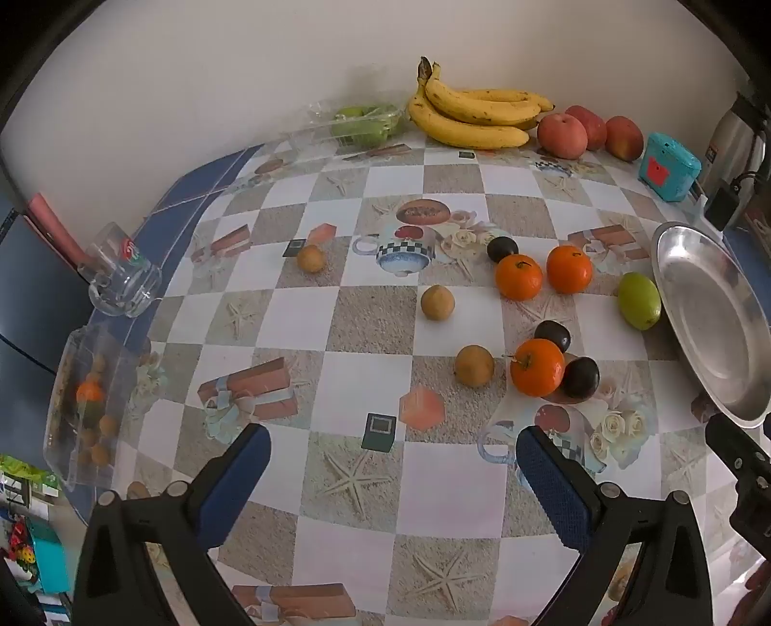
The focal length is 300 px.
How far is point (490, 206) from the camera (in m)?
0.270
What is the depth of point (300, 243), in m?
0.285
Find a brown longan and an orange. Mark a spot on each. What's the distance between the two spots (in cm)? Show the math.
Brown longan: at (473, 365), depth ≈ 18.1 cm
Orange: at (536, 366), depth ≈ 16.2 cm
Offset across the image ≈ 3.5 cm
Depth offset = 18.1 − 16.2 = 1.9 cm
Total distance = √(offset across the image² + depth offset²) = √(3.5² + 1.9²) = 4.0 cm
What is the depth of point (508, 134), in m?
0.298
